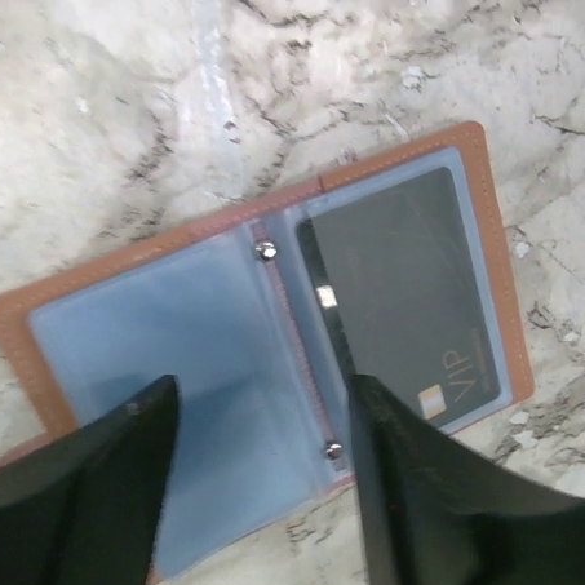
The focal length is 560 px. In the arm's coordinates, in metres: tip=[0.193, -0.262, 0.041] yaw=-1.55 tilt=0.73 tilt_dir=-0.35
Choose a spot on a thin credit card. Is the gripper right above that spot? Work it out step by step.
Thin credit card: pixel (386, 244)
Going straight down, the gripper lands at: (241, 362)
Gap right in the picture: about 0.046 m
Gap up in the picture: about 0.035 m
Picture right, in the arm's axes = (cos(yaw), sin(yaw)) = (cos(-1.55), sin(-1.55)) = (0.021, -1.000)
Picture up, in the arm's axes = (-sin(yaw), cos(yaw)) = (1.000, 0.021)
Move = gap right * picture right + gap up * picture up = 0.046 * (0.021, -1.000) + 0.035 * (1.000, 0.021) = (0.036, -0.045) m
Goal = tip + move = (0.193, -0.262) + (0.036, -0.045) = (0.229, -0.307) m
Length of the move = sqrt(0.036^2 + (-0.045)^2) = 0.058 m
Lined up (within 0.02 m)? 0.058 >= 0.02, so no
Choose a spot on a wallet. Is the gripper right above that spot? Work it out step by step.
Wallet: pixel (340, 278)
Going straight down, the gripper lands at: (241, 362)
Gap right in the picture: about 0.031 m
Gap up in the picture: about 0.025 m
Picture right, in the arm's axes = (cos(yaw), sin(yaw)) = (cos(-1.55), sin(-1.55)) = (0.021, -1.000)
Picture up, in the arm's axes = (-sin(yaw), cos(yaw)) = (1.000, 0.021)
Move = gap right * picture right + gap up * picture up = 0.031 * (0.021, -1.000) + 0.025 * (1.000, 0.021) = (0.026, -0.030) m
Goal = tip + move = (0.193, -0.262) + (0.026, -0.030) = (0.219, -0.292) m
Length of the move = sqrt(0.026^2 + (-0.030)^2) = 0.040 m
Lined up (within 0.02 m)? 0.040 >= 0.02, so no
